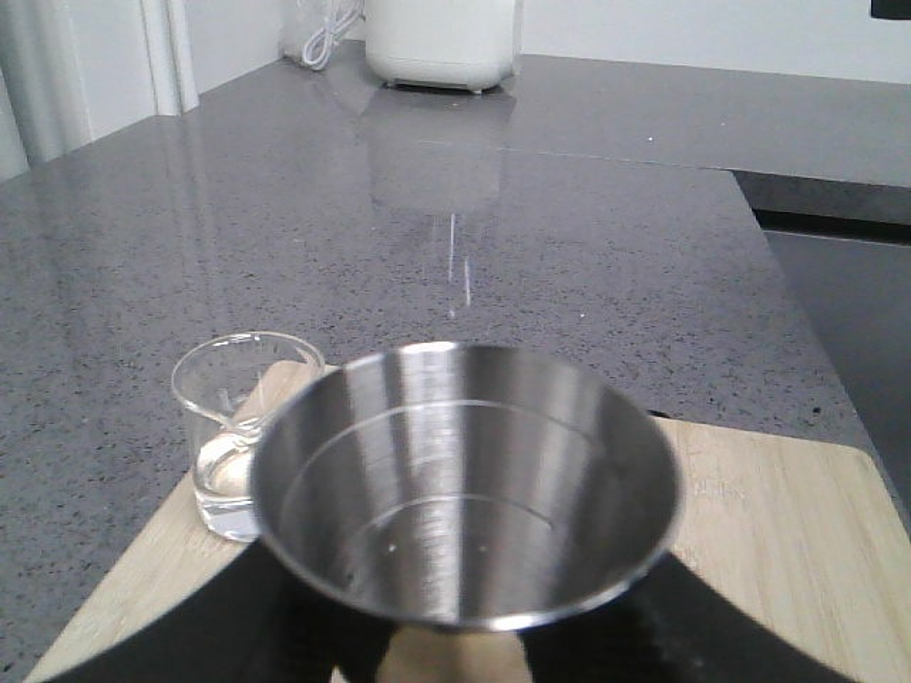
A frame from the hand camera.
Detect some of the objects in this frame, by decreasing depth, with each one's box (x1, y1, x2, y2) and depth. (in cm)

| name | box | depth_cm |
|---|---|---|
| white kitchen appliance | [364, 0, 522, 92] | 89.8 |
| wooden cutting board | [27, 420, 911, 683] | 26.4 |

